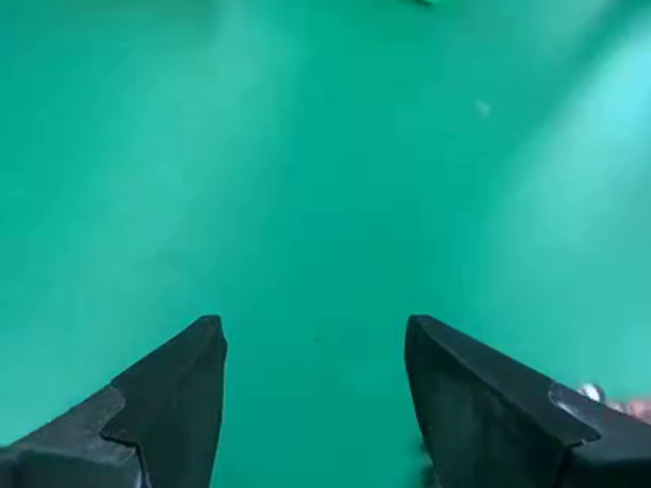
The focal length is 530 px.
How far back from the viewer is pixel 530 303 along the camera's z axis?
264mm

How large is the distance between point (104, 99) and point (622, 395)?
27.3 centimetres

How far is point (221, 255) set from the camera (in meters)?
0.216

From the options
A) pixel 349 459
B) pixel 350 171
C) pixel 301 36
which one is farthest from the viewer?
pixel 301 36

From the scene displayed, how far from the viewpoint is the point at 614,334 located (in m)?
0.274

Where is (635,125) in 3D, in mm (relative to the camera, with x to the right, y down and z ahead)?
(209, -81, 387)

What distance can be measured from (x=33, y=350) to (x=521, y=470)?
15.9 centimetres

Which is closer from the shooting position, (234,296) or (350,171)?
(234,296)

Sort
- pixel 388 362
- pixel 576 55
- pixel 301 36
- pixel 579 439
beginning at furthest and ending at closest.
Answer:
1. pixel 576 55
2. pixel 301 36
3. pixel 388 362
4. pixel 579 439

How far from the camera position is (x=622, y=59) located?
42.9 centimetres

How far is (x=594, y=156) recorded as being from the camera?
35.0 centimetres

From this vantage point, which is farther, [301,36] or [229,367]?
[301,36]

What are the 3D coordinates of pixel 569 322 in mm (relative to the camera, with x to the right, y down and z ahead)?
(115, 38, 267)

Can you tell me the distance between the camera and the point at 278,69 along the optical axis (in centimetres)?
28.8

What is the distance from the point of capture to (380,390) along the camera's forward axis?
0.694ft

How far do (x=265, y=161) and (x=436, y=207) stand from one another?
9.0cm

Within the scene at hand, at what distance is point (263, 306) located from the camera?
0.211 m

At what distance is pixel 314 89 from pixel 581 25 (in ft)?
0.867

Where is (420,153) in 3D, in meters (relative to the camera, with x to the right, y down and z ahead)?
(0.050, -0.048, 0.294)

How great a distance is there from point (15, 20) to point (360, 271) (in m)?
0.205

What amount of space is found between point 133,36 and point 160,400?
246 mm

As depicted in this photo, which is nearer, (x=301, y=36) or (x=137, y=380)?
(x=137, y=380)

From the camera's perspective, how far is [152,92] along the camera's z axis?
0.814 feet
